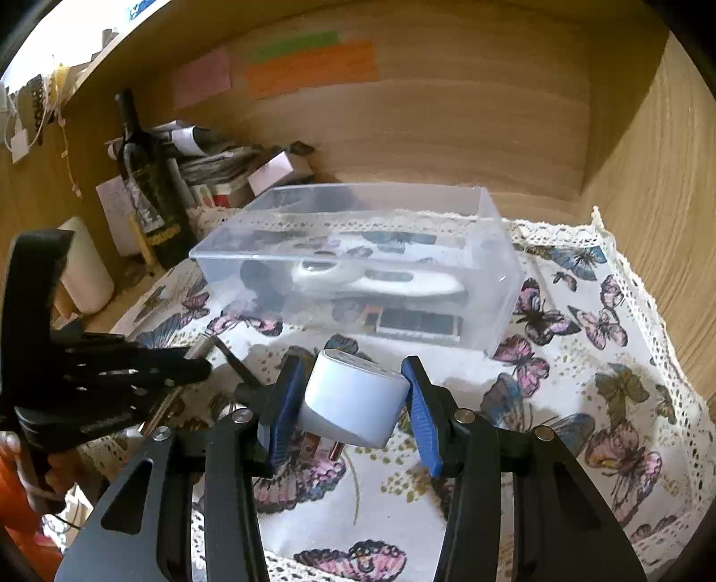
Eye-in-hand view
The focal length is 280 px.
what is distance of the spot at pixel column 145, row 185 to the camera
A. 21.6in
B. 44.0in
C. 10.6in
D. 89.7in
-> C
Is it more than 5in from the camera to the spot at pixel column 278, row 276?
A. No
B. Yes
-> B
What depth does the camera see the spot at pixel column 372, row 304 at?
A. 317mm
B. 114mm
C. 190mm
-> C
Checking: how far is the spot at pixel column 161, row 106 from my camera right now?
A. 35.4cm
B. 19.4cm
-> A
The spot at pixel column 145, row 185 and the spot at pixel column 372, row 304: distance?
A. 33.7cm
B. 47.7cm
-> A
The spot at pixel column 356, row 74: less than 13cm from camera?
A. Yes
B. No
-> B
